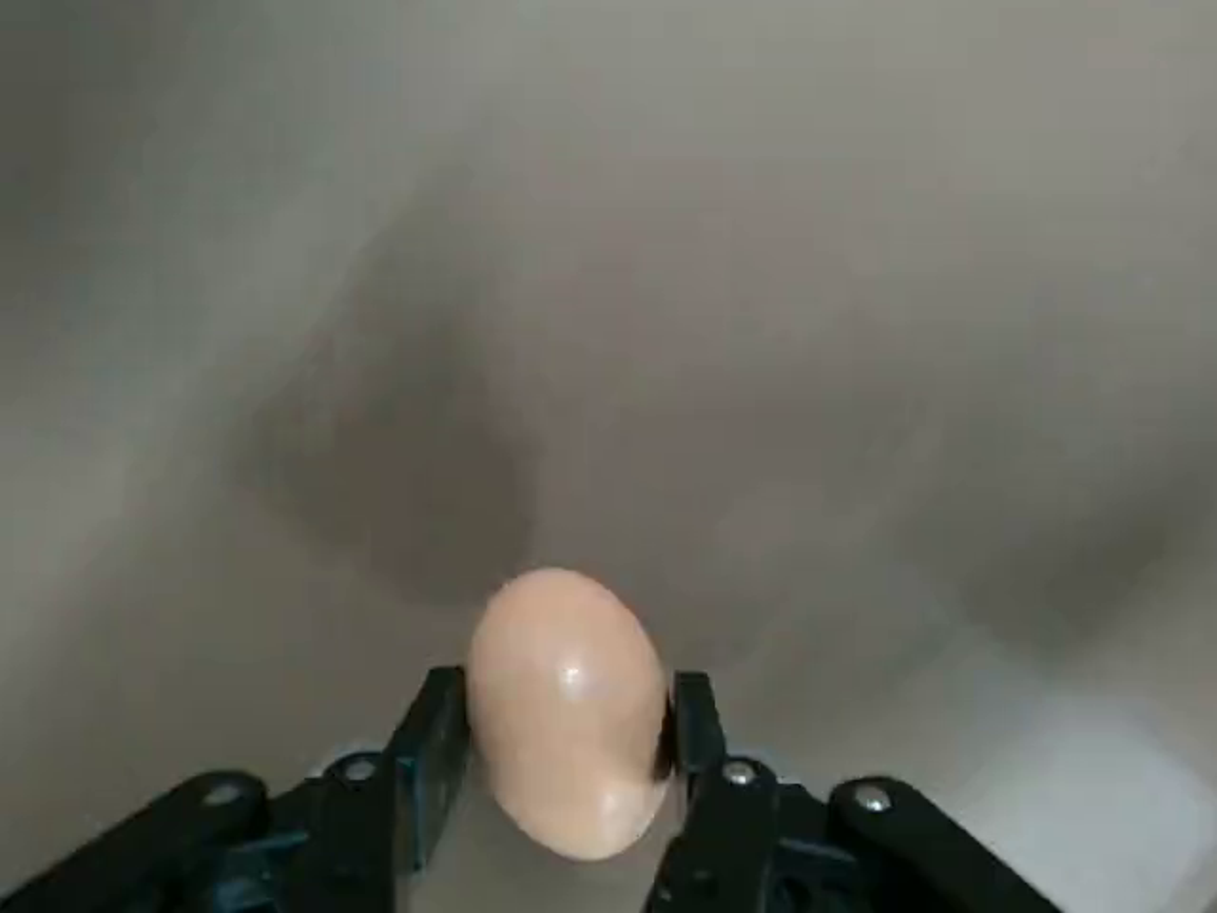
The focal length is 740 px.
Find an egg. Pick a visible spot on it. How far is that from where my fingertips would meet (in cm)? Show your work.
Where the fingertips would meet: pixel (572, 706), depth ≈ 15.6 cm
Egg: pixel (567, 683), depth ≈ 13.0 cm
Forward = object depth − fingertip depth = 13.0 − 15.6 = -2.6 cm
Right of the fingertips ≈ 0.0 cm
Down from the fingertips ≈ -1.2 cm
Total distance = √(forward² + right² + down²) = √((-2.6)² + 0.0² + (-1.2)²) = 2.9 cm
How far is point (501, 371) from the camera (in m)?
0.178
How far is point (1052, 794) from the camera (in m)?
0.231
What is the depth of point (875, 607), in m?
0.208
